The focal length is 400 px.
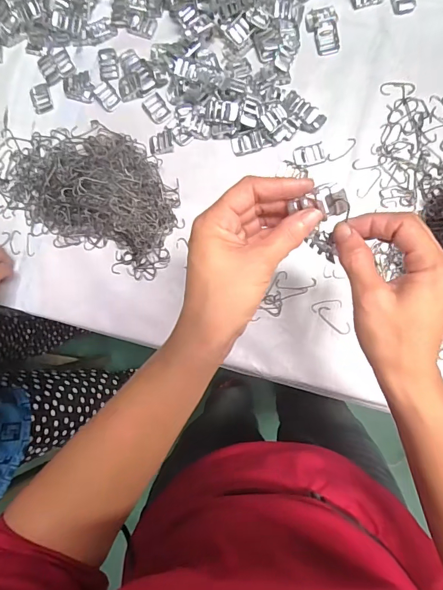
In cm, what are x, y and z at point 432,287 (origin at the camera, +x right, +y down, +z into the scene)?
(12.5, -0.5, 23.4)

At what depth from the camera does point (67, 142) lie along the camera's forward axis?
0.537m

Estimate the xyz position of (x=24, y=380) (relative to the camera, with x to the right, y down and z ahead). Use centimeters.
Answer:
(-36.3, 15.7, 72.8)

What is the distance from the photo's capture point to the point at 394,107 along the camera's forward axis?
0.494 meters

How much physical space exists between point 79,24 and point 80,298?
14.95 inches

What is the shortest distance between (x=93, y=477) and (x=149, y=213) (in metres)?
0.319

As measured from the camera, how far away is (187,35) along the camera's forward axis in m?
0.513

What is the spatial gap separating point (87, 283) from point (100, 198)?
0.372 ft

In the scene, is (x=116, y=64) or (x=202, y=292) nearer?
(x=202, y=292)

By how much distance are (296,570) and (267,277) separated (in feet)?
0.640

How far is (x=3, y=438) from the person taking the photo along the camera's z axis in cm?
63.2

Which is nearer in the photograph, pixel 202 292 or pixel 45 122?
pixel 202 292

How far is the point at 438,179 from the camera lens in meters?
0.480

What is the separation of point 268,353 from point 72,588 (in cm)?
30.3

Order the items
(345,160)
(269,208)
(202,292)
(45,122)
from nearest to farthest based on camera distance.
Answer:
(202,292) < (269,208) < (345,160) < (45,122)

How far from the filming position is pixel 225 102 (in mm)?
490

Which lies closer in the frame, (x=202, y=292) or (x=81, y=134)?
(x=202, y=292)

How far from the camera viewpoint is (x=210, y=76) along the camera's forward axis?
49.4 centimetres

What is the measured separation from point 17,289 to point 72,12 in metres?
0.388

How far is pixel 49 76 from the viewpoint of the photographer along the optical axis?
21.40 inches

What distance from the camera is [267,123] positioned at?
18.98 inches

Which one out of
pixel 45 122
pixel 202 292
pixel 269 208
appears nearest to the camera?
pixel 202 292

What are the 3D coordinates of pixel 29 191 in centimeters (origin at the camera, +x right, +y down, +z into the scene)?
(-25.8, -13.9, 53.2)
